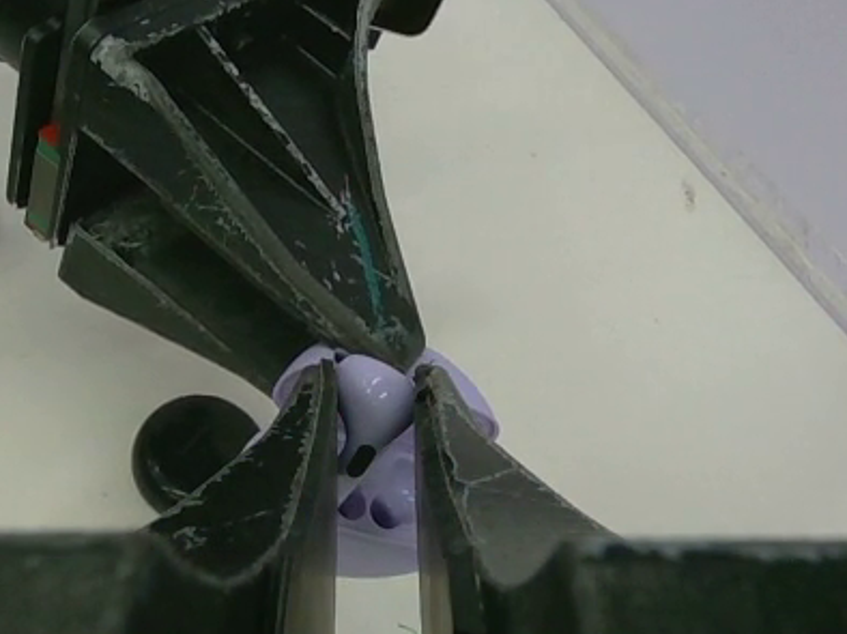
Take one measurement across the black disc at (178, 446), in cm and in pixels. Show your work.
Actual size ≈ 4.4 cm
Edge pixels: (136, 481), (231, 405)
Size in pixels = sqrt((231 - 136)^2 + (481 - 405)^2) = 122 px
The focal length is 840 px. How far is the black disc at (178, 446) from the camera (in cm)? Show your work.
Distance from the camera = focal length * actual size / size in pixels = 840 * 4.4 / 122 = 30.3 cm
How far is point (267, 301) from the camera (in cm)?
17.4
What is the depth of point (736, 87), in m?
0.578
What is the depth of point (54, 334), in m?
0.322
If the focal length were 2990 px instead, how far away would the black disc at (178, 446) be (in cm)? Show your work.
Distance from the camera = focal length * actual size / size in pixels = 2990 * 4.4 / 122 = 107.8 cm
